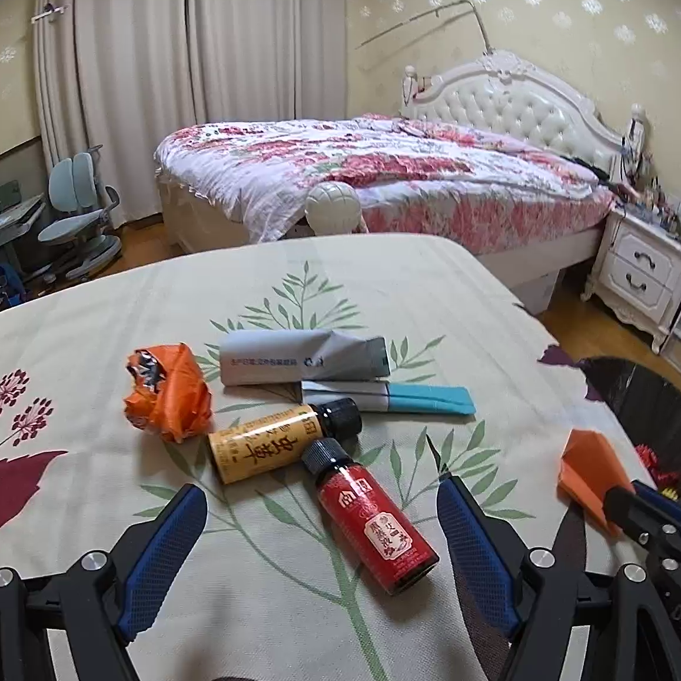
In a copy of this image mirrored top-to-bottom, is the white tube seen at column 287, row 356 to the left or right of the orange wrapper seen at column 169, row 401?
right
If the photo were read like a map with north at the top, which of the white tube or the red bottle seen at column 389, row 545 would be further north?
the white tube
Horizontally in the camera view, the space between the orange wrapper and the white tube lies on which side of the orange wrapper, left or right?
right
With only the camera's flash as light, would the red bottle seen at column 389, row 545 receive less flash light than the white tube?
no
If a grayscale depth render shows close things white and distant things black, which would be whiter, the white tube or the red bottle seen at column 389, row 545?
the red bottle
